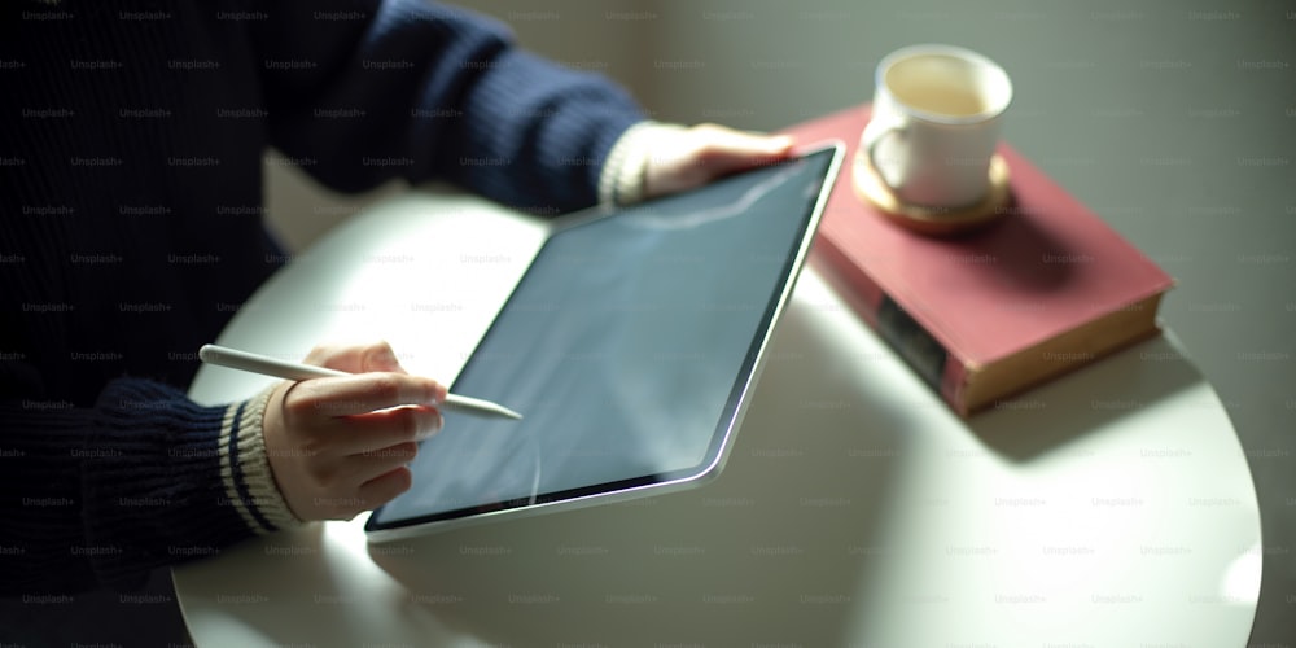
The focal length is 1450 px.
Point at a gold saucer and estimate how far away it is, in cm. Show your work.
Pixel: (933, 214)
Edges: (856, 192), (1008, 210)
Apparent size = √((1008 - 856)² + (210 - 192)²) = 153 px
True size ≈ 8.5 cm
Depth = focal length · true size / apparent size = 1450 · 8.5 / 153 = 80.6 cm
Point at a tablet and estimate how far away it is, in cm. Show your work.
Pixel: (622, 354)
Edges: (377, 541), (840, 156)
Apparent size = √((840 - 377)² + (541 - 156)²) = 602 px
True size ≈ 29.7 cm
Depth = focal length · true size / apparent size = 1450 · 29.7 / 602 = 71.5 cm
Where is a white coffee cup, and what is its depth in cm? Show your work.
Pixel: (936, 125)
Edges: (925, 206), (946, 46)
Apparent size = √((946 - 925)² + (206 - 46)²) = 161 px
True size ≈ 8.9 cm
Depth = focal length · true size / apparent size = 1450 · 8.9 / 161 = 80.2 cm
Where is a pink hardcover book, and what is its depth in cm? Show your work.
Pixel: (988, 281)
Edges: (817, 239), (1155, 328)
Apparent size = √((1155 - 817)² + (328 - 239)²) = 350 px
True size ≈ 18.4 cm
Depth = focal length · true size / apparent size = 1450 · 18.4 / 350 = 76.2 cm
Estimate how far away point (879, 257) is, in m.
0.79
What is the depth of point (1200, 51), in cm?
82.6
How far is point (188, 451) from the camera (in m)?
0.69
